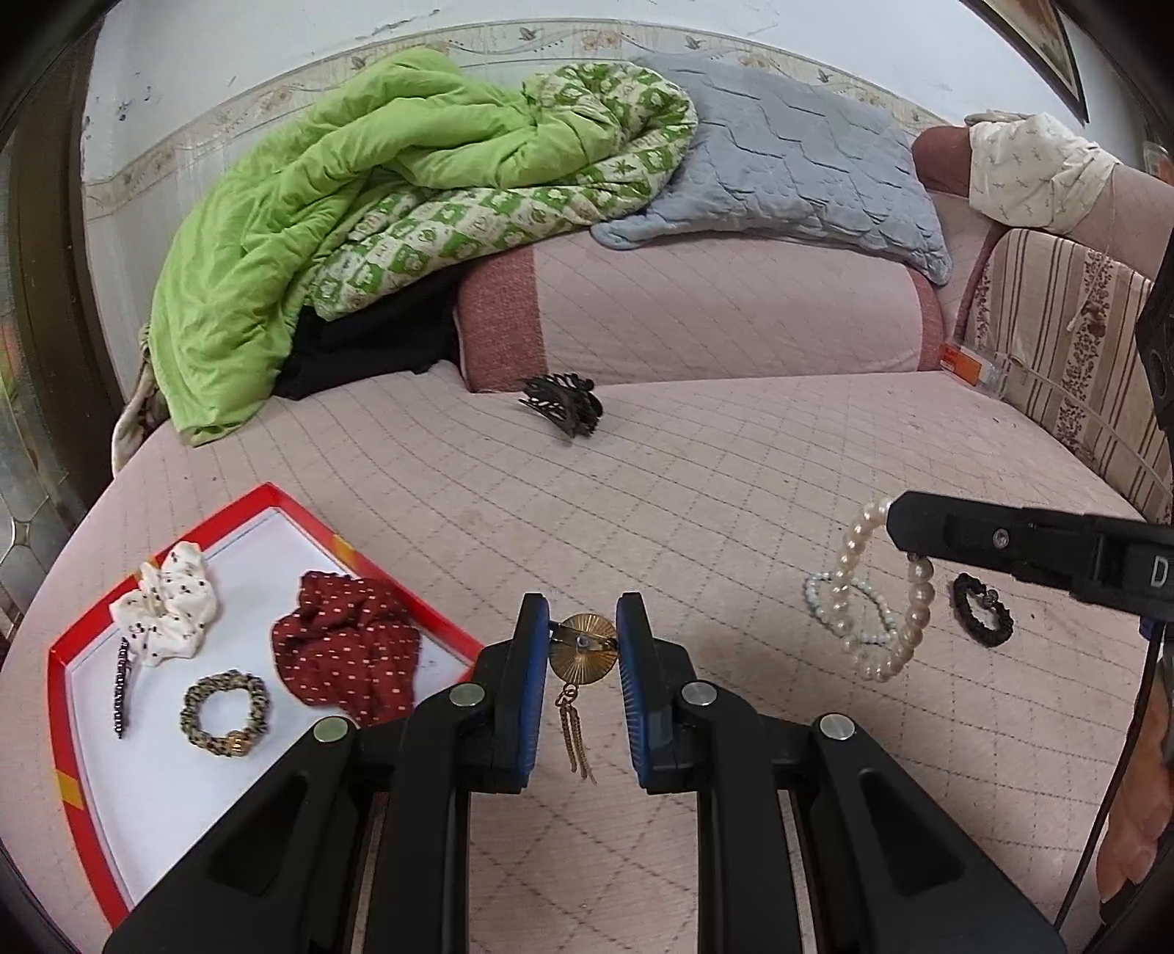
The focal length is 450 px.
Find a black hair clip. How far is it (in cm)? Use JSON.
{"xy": [564, 398], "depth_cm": 40.0}
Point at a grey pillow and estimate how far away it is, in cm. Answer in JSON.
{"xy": [784, 157], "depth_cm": 47.5}
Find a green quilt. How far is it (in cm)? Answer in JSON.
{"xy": [413, 170], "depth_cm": 44.1}
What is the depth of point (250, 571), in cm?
25.2
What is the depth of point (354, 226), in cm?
46.6
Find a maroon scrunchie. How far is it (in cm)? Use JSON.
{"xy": [348, 647], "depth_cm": 17.6}
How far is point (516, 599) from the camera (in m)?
0.25
